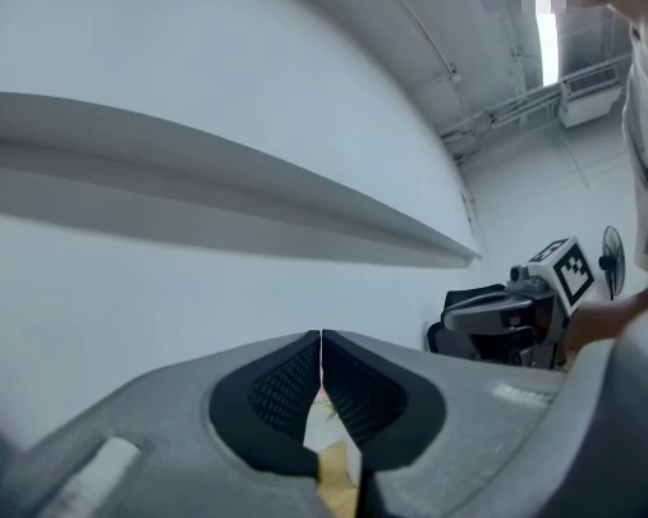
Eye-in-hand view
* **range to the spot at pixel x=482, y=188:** 2.400 metres
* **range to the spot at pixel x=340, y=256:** 0.639 metres
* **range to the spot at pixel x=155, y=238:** 0.307 metres
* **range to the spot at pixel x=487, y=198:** 2.347 metres
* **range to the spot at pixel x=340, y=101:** 0.528 metres
